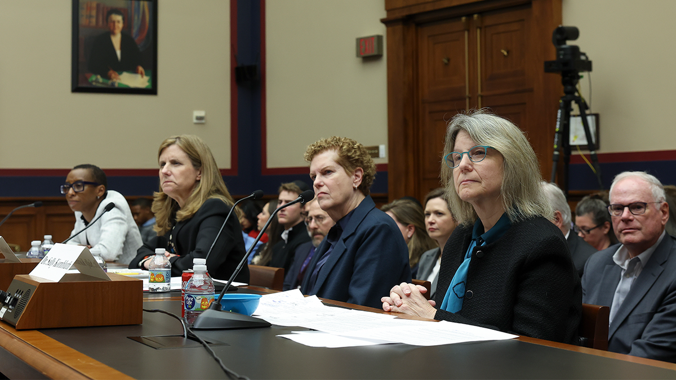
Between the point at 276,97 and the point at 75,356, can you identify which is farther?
the point at 276,97

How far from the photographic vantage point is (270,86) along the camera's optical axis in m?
7.41

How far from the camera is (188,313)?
1757 millimetres

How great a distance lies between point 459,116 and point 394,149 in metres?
4.36

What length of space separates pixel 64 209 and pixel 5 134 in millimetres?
900

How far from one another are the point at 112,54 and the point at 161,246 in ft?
13.6

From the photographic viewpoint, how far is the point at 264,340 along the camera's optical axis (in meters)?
1.39

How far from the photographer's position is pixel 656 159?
194 inches

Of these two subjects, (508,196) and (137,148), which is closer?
(508,196)

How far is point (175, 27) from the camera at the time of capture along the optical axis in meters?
7.32

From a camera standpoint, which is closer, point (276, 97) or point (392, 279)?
point (392, 279)

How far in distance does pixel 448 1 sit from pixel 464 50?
43 cm

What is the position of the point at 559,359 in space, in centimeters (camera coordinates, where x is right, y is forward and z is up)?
(38, 121, -29)

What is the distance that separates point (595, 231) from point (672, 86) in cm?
172

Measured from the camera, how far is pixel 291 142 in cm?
725

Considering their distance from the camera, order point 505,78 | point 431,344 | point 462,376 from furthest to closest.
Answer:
point 505,78, point 431,344, point 462,376

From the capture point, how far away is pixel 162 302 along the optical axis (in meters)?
2.10

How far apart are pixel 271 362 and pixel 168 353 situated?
0.21m

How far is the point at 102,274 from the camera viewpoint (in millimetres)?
1625

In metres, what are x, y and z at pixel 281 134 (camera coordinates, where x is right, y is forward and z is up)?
(-0.59, 7.33, 0.59)

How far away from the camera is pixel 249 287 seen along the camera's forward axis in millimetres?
2535

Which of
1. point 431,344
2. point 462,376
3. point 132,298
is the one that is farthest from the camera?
point 132,298

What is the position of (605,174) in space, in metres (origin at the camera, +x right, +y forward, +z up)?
(1.98, 5.18, 0.11)
